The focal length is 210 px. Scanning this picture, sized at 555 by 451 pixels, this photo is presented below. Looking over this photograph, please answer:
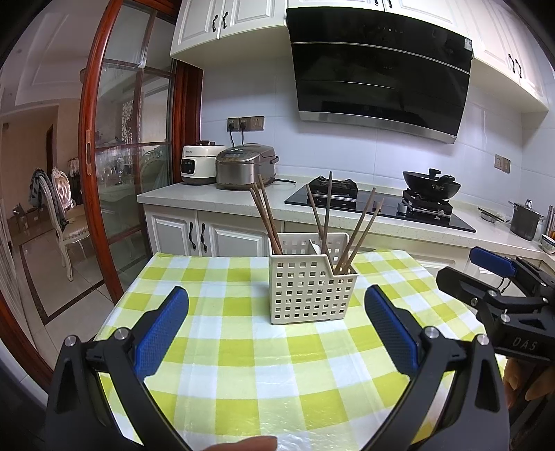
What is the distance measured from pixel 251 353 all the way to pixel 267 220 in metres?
0.223

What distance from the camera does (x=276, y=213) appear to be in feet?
2.384

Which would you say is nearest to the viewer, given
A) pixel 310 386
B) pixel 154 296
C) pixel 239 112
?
pixel 310 386

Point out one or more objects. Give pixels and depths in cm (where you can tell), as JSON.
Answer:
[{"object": "kitchen counter", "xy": [207, 194], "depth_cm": 91.5}, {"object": "cream perforated utensil caddy", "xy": [307, 290], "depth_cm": 33.2}, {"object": "black wok", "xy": [432, 184], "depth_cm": 68.7}, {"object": "gas hob", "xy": [392, 203], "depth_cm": 84.9}, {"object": "steel pot", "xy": [525, 218]}, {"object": "wood-framed glass sliding door", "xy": [114, 156]}]

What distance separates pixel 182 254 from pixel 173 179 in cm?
66.0

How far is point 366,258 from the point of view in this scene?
0.599 metres

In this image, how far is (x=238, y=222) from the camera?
2.661 feet

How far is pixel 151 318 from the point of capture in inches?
3.14

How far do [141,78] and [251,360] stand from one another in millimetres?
1472

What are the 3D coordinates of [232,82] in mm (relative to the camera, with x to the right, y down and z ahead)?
(-294, -969, 1161)

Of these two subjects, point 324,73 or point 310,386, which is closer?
point 310,386

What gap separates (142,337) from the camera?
6.8 cm

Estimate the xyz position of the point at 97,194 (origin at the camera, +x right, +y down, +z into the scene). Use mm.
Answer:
(-889, -168, 773)

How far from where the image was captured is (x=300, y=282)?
0.329 meters

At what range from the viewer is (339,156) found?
1.145 m

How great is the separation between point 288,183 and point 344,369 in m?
1.034

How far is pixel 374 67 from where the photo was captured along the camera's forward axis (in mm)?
705

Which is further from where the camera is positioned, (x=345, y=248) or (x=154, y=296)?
(x=154, y=296)
